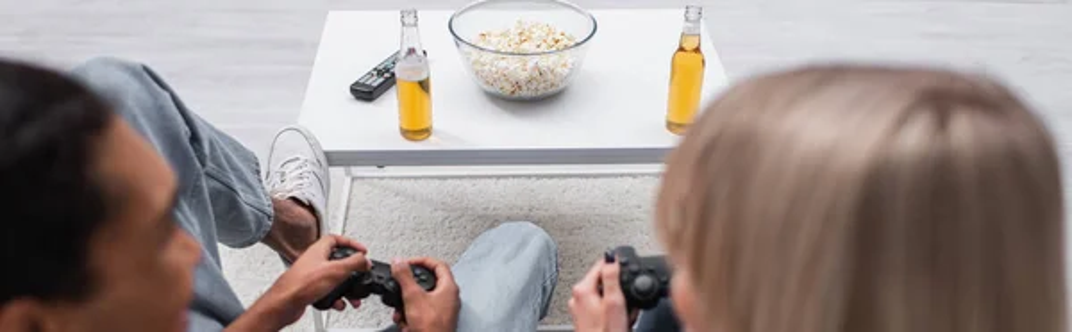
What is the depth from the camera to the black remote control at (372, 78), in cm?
149.6
